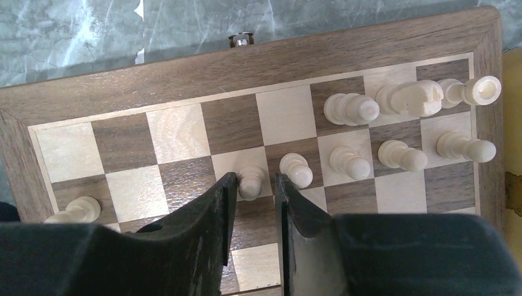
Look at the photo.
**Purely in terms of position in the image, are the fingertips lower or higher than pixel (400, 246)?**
higher

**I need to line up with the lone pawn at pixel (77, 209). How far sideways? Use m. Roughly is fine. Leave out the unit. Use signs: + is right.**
-0.10

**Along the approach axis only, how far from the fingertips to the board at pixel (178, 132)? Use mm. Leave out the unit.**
20

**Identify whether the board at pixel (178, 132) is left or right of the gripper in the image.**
left

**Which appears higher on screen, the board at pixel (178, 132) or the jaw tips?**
the board at pixel (178, 132)

